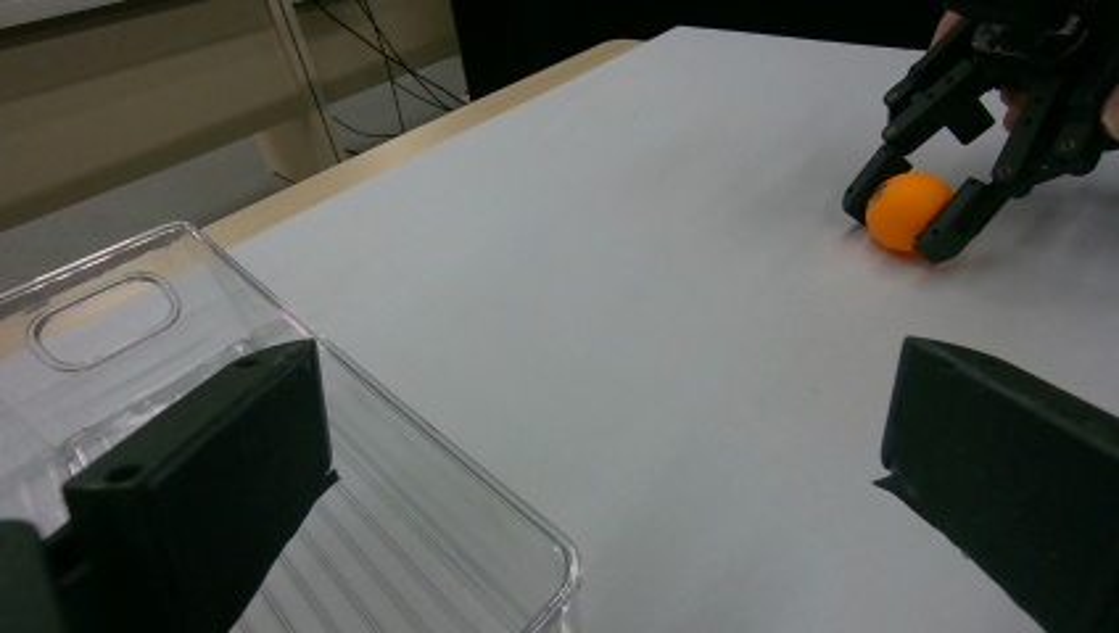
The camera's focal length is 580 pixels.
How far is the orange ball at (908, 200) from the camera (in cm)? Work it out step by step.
Actual span ≈ 3.9 cm
Endpoints: (880, 240), (927, 174)
Apparent span = √((927 − 880)² + (240 − 174)²) = 81 px
Depth = focal length × actual span ÷ apparent span = 580 × 3.9 ÷ 81 = 27.9 cm
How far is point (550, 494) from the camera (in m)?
0.220
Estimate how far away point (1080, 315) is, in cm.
27.0
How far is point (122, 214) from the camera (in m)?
1.255
